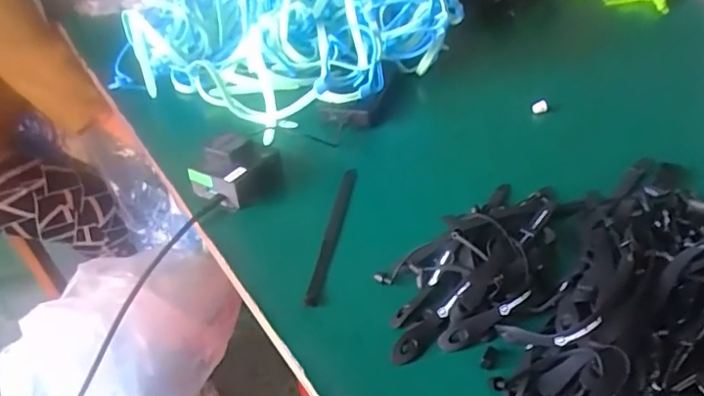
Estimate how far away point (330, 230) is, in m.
0.56
